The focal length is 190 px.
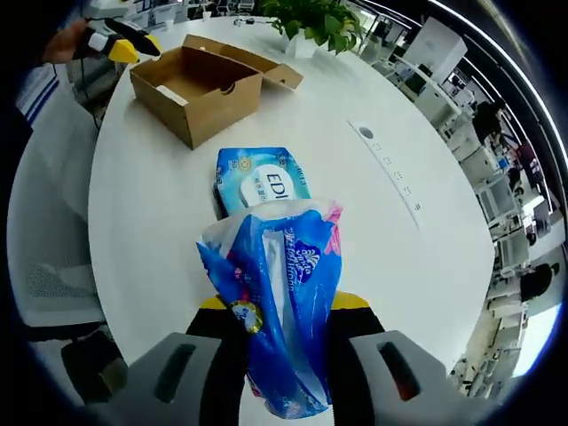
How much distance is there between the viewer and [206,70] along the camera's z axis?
0.31m

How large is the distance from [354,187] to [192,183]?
0.27m

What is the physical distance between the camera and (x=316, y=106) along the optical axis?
1.278 feet

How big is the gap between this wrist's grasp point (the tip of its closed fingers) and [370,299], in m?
0.18

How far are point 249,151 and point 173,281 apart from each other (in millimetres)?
195

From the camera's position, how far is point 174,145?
26.5cm

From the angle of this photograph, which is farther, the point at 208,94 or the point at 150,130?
the point at 150,130

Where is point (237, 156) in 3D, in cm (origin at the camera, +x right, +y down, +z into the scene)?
(-6.0, -6.7, 22.6)

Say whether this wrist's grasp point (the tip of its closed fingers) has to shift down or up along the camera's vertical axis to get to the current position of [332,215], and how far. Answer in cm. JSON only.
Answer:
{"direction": "up", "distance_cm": 5.2}

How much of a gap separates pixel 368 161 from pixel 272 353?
377 millimetres

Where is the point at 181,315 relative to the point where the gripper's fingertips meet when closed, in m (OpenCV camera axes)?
(-0.137, 0.074, 0.048)

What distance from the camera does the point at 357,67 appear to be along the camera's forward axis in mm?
639

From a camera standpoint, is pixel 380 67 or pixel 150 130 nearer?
pixel 150 130

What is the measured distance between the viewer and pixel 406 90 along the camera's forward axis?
278.9 cm

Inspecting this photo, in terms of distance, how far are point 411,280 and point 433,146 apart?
53.9cm

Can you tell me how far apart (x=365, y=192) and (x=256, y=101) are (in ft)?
0.86

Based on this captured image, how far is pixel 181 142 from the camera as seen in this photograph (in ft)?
0.89

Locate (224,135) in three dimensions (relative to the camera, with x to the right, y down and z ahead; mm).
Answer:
(-105, -128, 295)

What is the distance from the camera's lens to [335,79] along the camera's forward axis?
1.625 feet

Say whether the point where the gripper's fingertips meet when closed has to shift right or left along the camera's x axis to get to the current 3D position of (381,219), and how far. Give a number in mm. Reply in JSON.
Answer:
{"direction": "right", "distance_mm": 158}

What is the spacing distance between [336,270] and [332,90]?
532 millimetres

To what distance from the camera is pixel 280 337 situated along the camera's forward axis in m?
0.06

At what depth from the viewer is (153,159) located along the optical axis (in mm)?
246

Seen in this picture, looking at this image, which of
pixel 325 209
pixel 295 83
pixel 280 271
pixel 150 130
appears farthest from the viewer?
pixel 295 83

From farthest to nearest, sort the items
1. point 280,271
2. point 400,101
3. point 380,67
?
point 380,67 → point 400,101 → point 280,271

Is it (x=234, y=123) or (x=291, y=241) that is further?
(x=234, y=123)

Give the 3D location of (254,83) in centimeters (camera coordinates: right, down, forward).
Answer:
(-5.1, -21.1, 26.2)
